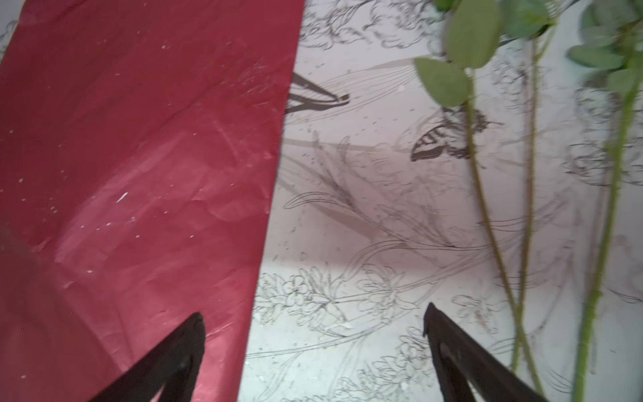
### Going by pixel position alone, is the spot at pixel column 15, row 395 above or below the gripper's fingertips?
Below

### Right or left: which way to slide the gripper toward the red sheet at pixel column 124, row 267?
left

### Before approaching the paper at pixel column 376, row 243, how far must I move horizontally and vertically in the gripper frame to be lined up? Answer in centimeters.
right: 5.4, down: 3.3

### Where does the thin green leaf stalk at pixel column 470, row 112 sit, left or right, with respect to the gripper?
right

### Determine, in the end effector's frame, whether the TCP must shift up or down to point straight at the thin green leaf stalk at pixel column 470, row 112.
up

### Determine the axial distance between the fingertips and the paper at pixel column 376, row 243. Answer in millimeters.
92

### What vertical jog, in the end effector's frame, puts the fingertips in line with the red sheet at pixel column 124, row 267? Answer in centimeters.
down: 4.7

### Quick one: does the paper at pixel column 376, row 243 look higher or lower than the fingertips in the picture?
Higher

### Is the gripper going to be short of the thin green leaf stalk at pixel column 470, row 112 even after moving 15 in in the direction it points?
No

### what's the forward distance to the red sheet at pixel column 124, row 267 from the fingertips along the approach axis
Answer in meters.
0.083

